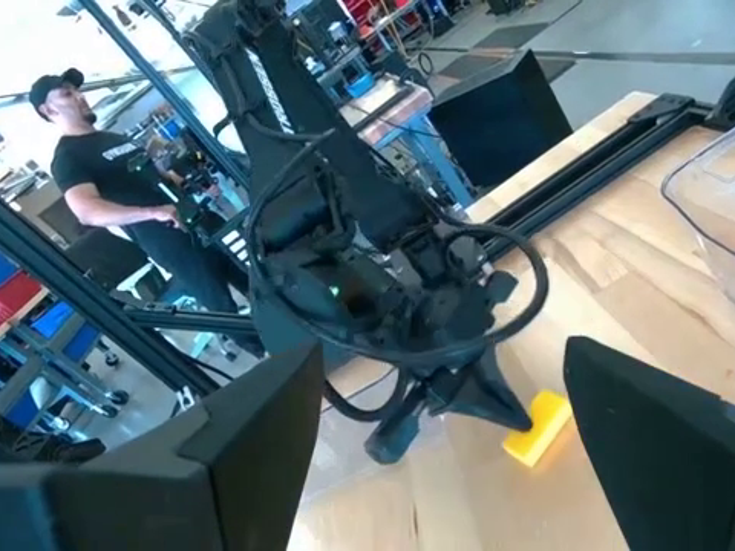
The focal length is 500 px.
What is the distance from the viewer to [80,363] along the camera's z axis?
144.93 inches

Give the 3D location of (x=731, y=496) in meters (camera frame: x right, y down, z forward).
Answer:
(0.046, 0.028, 0.058)

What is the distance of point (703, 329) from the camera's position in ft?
1.22

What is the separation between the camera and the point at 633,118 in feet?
2.08

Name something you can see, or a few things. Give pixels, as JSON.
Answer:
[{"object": "person", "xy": [104, 169]}]

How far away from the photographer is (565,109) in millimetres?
3052

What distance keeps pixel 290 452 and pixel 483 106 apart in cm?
258.2

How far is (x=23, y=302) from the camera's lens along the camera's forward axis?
11.628 feet

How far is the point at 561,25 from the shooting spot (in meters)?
4.52

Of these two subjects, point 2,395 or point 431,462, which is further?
point 2,395

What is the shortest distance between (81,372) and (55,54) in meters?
2.59

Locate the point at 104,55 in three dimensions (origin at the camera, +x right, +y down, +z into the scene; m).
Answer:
(-2.217, -1.865, 4.359)

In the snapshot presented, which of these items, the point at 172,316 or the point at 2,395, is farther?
the point at 2,395

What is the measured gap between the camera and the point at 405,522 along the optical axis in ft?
1.39

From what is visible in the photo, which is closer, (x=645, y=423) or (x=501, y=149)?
(x=645, y=423)

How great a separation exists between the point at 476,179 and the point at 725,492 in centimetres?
274.5

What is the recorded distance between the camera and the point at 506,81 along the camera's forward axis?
2.31 metres

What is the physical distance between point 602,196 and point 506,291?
0.28 m
